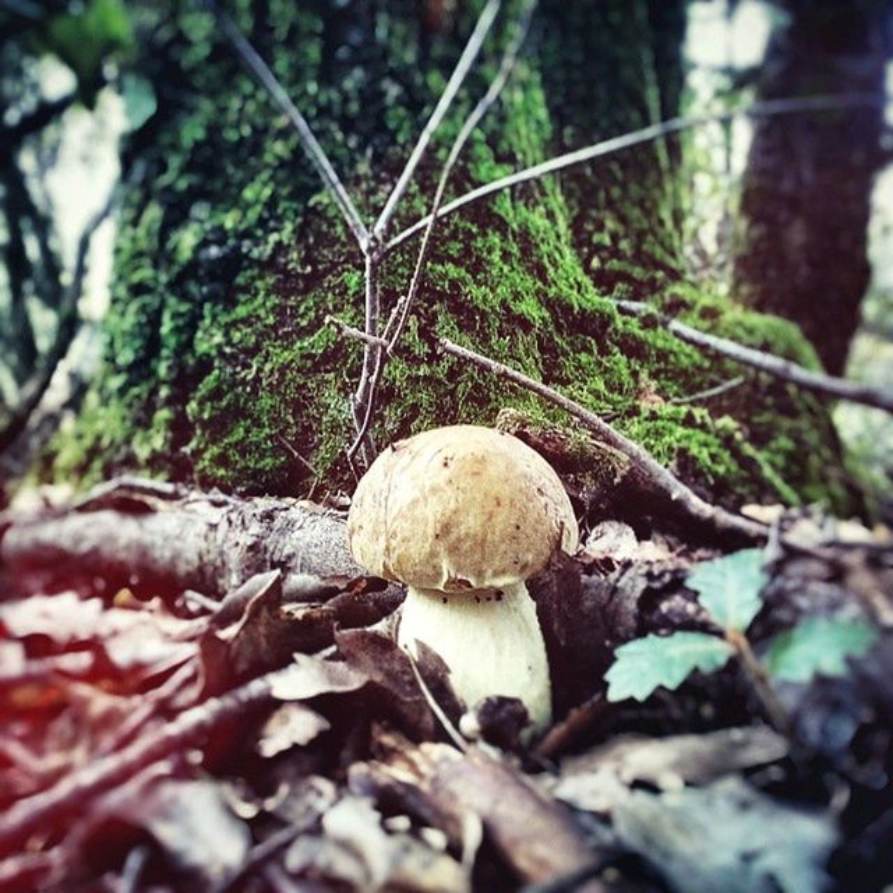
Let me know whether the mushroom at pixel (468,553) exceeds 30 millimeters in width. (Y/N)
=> Y
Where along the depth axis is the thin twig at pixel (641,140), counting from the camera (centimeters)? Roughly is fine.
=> ~36 centimeters
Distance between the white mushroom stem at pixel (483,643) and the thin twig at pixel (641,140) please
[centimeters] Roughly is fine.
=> ~23 centimeters
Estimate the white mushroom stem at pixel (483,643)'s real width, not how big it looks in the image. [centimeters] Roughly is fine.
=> ~4 centimeters
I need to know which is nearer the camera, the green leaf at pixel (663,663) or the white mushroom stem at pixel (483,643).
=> the green leaf
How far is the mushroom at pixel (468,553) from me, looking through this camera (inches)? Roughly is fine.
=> ~10 inches
